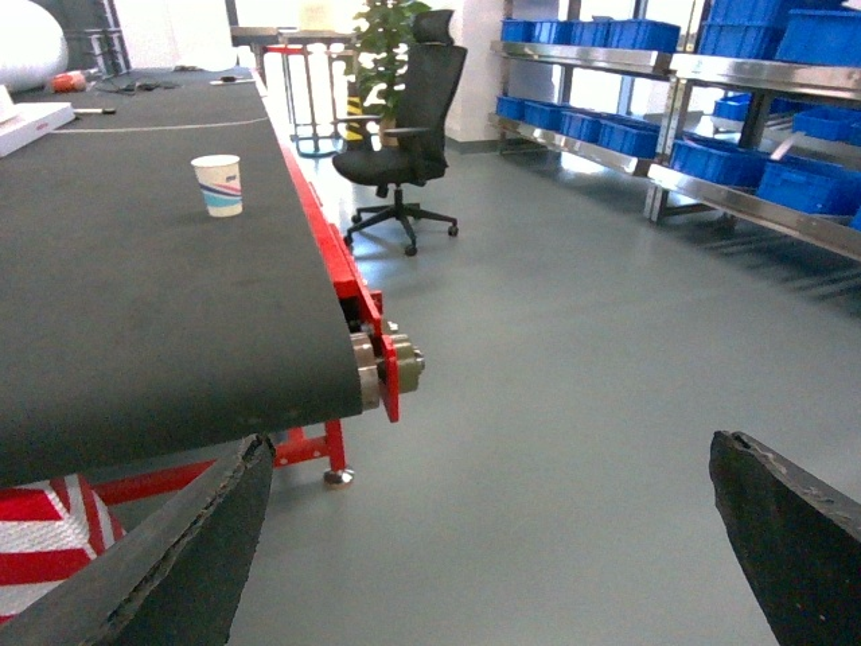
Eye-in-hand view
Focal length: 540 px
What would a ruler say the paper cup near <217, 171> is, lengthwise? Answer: 3.9 in
